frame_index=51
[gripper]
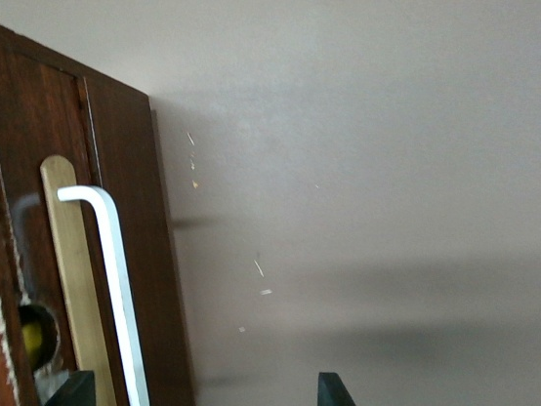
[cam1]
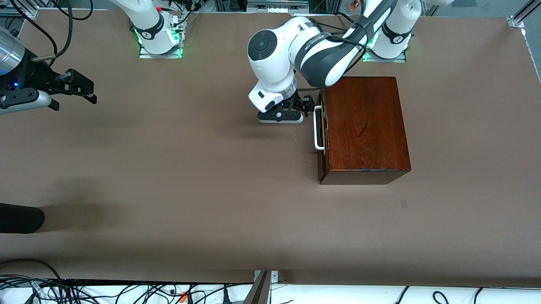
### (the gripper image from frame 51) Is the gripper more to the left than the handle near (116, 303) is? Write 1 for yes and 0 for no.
0

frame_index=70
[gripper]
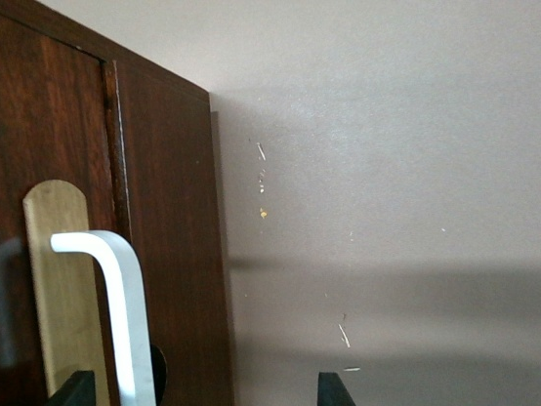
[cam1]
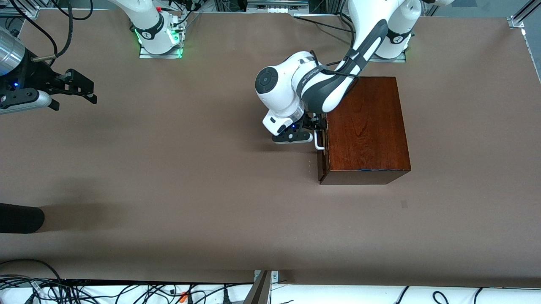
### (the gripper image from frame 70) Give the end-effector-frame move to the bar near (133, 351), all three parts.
Left: 0.025 m, up: 0.023 m, back: 0.025 m.

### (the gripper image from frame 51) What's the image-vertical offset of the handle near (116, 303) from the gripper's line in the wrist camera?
Up: 0.017 m.

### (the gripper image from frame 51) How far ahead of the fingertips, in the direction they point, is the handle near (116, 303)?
Approx. 0.066 m.

